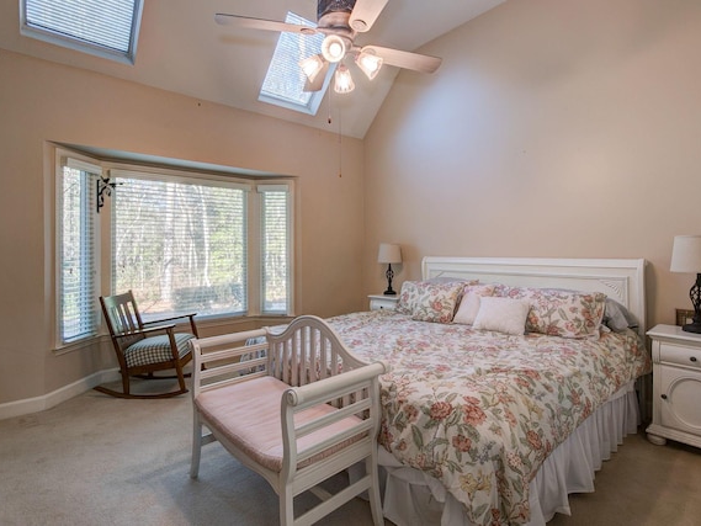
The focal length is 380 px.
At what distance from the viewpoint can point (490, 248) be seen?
3767 millimetres

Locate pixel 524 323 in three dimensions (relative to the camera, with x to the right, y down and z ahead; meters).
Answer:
(1.26, 0.44, 2.74)

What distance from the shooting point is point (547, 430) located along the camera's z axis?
1.65m

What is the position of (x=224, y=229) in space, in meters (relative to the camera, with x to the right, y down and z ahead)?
(-1.47, -0.39, 4.55)

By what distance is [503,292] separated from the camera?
3211mm

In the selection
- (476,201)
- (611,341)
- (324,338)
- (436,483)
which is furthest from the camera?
(476,201)

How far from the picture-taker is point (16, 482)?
2208mm

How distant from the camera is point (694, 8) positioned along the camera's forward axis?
8.45 ft

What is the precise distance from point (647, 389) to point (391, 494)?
228 centimetres

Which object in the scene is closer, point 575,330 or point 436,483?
point 436,483

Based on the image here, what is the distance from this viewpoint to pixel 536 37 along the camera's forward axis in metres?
3.38

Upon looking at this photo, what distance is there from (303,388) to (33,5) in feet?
11.8

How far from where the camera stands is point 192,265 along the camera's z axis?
434 centimetres

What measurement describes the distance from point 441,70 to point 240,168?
243cm

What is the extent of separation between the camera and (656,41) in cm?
274

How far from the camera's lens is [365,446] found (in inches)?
70.0

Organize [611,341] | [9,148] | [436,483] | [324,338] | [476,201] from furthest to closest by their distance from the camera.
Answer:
[476,201]
[9,148]
[611,341]
[324,338]
[436,483]

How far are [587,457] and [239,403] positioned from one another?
1901mm

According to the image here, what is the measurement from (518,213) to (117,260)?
395cm

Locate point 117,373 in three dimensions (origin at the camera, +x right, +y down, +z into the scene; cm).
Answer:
(-233, 111, 391)

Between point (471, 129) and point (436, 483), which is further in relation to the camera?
point (471, 129)

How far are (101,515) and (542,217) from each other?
12.1ft

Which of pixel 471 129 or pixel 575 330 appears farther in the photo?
pixel 471 129
